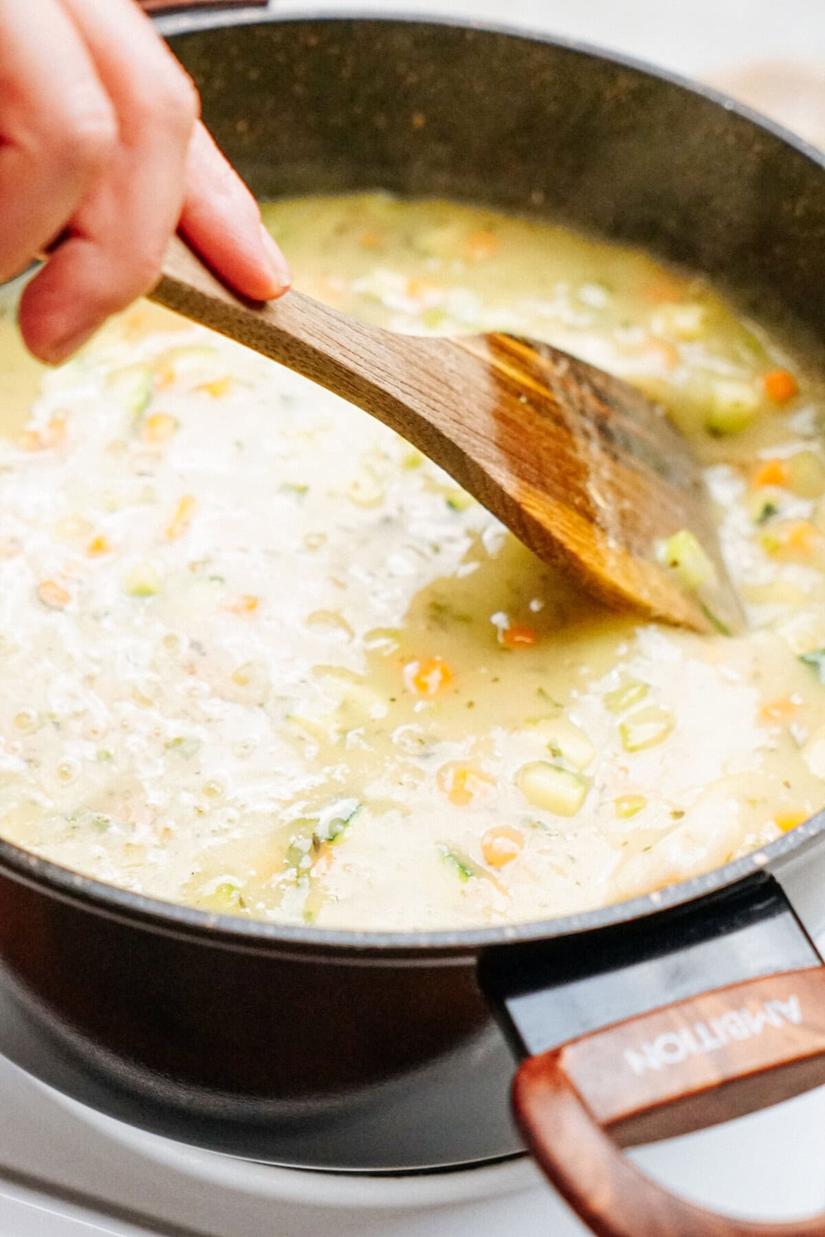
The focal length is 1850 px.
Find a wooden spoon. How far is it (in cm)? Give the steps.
Pixel: (502, 436)
Opposite edges: (171, 247), (740, 609)
Span in pixels = √((740 − 171)² + (609 − 247)²) = 674 px
Real span ≈ 18.0 cm
Depth = focal length × real span ÷ span in pixels = 1850 × 18.0 ÷ 674 = 49.4 cm
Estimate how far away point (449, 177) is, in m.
0.652
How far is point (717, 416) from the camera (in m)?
0.587
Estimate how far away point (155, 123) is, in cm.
34.4
